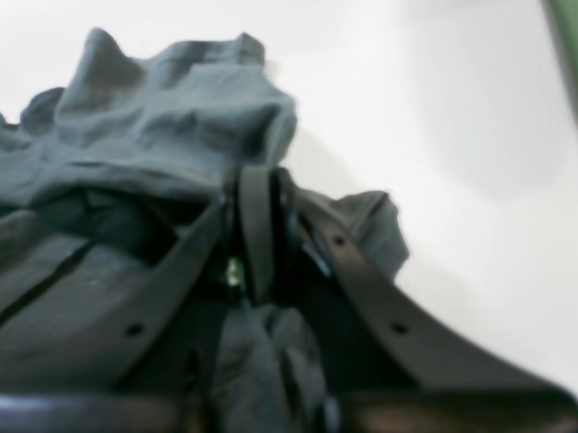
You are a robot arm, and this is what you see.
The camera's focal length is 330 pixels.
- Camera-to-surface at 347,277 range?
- 71 millimeters.
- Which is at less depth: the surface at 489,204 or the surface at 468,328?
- The surface at 468,328.
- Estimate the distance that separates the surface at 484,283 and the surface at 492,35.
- 205 millimeters.
